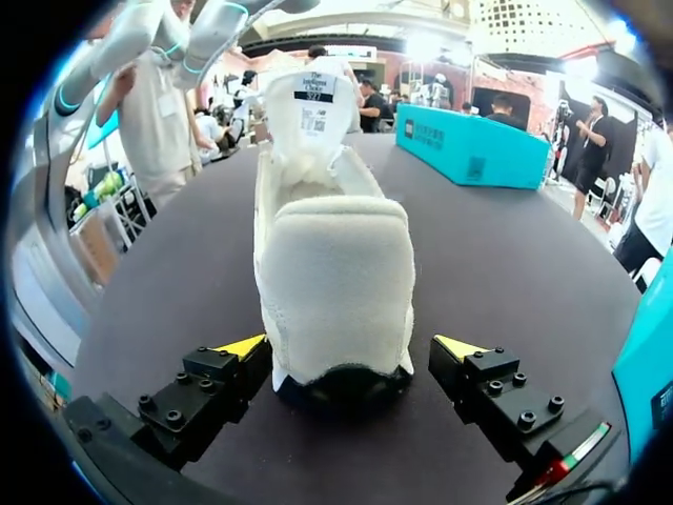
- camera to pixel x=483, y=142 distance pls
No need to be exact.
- about 32 cm
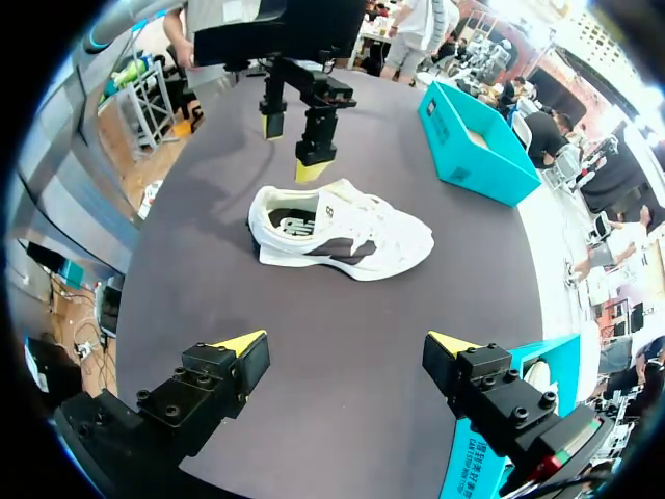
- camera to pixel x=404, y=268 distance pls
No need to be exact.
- about 34 cm
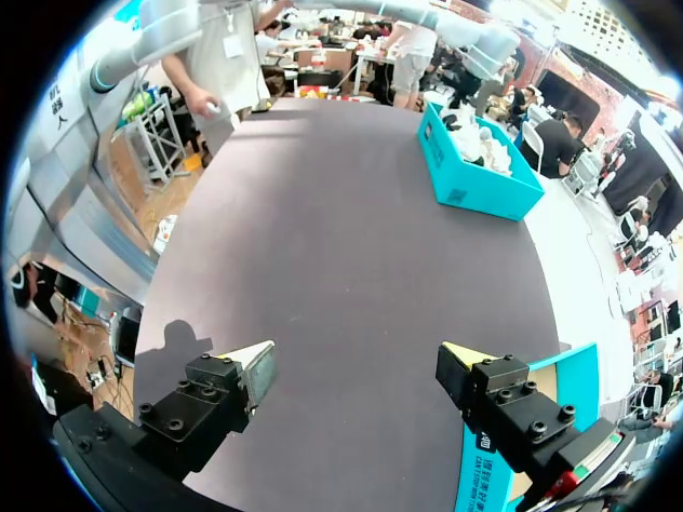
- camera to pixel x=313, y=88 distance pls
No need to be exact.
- about 167 cm
